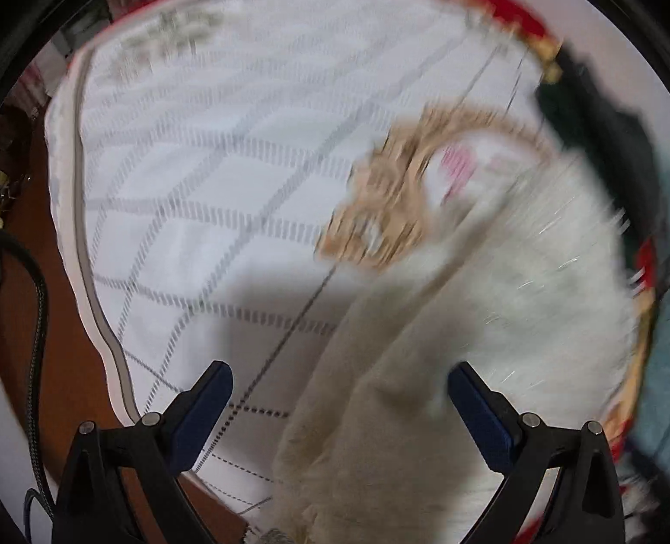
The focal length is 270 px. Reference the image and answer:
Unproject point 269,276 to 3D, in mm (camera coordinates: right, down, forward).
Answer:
(-32, 2, 129)

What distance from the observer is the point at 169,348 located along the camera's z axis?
121mm

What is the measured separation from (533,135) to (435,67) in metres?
0.092

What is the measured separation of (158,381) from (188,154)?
133mm

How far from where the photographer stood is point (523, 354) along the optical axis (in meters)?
0.107

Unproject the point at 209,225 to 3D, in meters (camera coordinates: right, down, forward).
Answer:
(-0.065, -0.024, 0.124)

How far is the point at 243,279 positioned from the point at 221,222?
32 millimetres

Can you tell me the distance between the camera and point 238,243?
4.98 inches

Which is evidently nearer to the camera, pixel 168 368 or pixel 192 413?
pixel 192 413

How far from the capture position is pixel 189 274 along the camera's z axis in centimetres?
12.1

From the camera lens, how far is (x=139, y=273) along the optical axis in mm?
119

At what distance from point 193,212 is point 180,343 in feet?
0.230

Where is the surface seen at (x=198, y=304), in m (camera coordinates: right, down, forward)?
(-0.070, 0.016, 0.122)

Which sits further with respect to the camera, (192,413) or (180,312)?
(180,312)

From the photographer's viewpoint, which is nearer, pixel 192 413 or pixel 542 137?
pixel 192 413

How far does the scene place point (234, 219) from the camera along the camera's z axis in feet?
0.416

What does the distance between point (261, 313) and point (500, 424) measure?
0.114 meters

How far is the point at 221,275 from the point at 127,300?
0.065 m

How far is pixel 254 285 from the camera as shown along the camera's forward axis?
12.7cm

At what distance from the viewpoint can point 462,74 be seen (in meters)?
0.135

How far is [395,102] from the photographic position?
0.146 meters
